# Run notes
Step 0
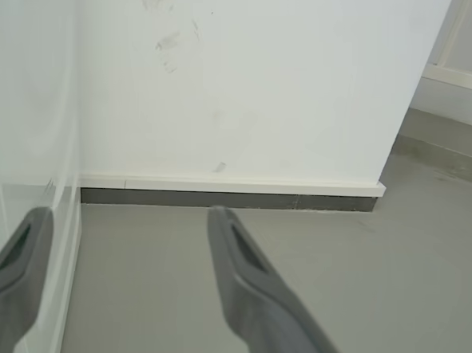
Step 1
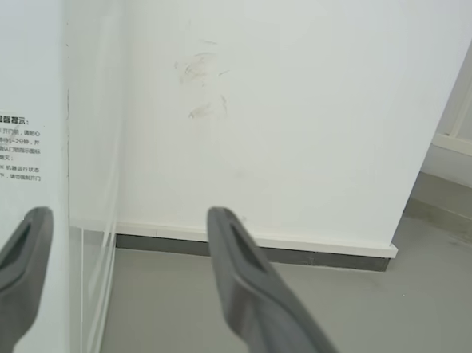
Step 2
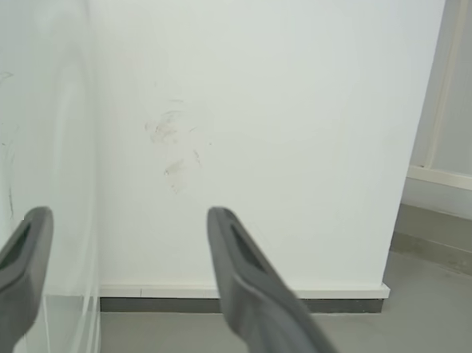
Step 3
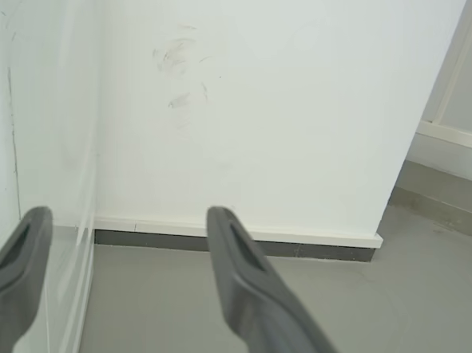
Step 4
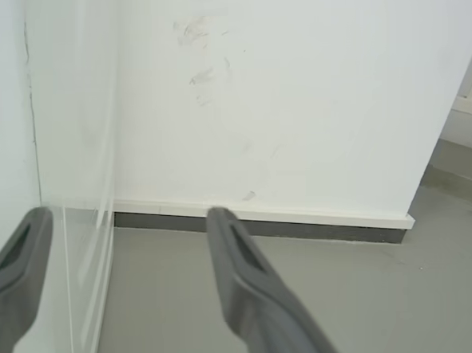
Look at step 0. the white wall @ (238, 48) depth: 78.9 centimetres
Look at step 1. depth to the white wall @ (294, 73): 88.5 centimetres
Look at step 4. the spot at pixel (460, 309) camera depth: 88.7 centimetres
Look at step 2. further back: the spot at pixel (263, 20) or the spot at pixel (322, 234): the spot at pixel (322, 234)
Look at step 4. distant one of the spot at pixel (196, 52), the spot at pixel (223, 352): the spot at pixel (196, 52)
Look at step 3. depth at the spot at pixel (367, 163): 96.6 centimetres
